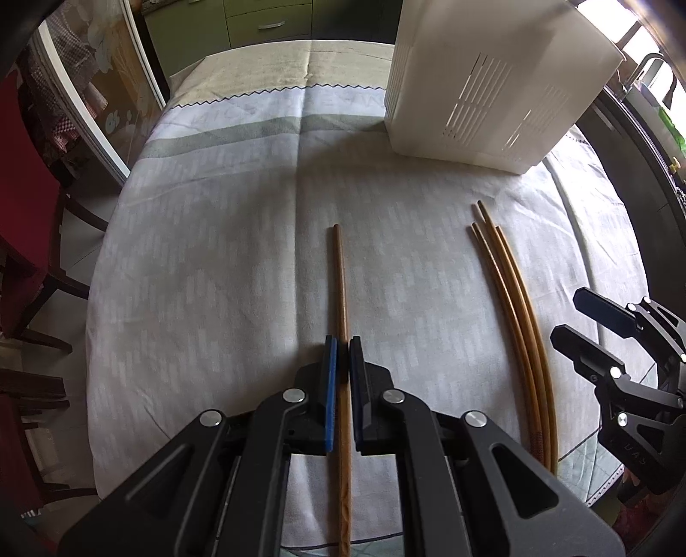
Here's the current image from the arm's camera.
Comparing the spot at x=446, y=493 with the spot at x=283, y=396, the nearer to the camera is the spot at x=446, y=493.
The nearer to the camera, of the spot at x=288, y=103 and the spot at x=152, y=390, is the spot at x=152, y=390.
The z-distance from the camera to the spot at x=476, y=371 is 13 cm.
The image puts the spot at x=450, y=200 at a depth of 16 cm.
